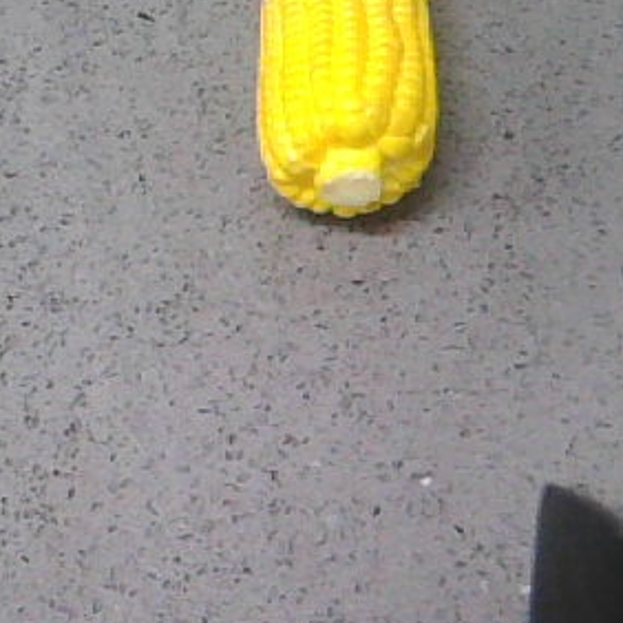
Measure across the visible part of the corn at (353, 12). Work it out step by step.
Actual span ~ 4.8 cm
Edge pixels: (261, 12), (427, 12)
Span in the image = 427 - 261 = 166 px
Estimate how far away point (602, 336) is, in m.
0.297
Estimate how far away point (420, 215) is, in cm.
32.0
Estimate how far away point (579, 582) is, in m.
0.104
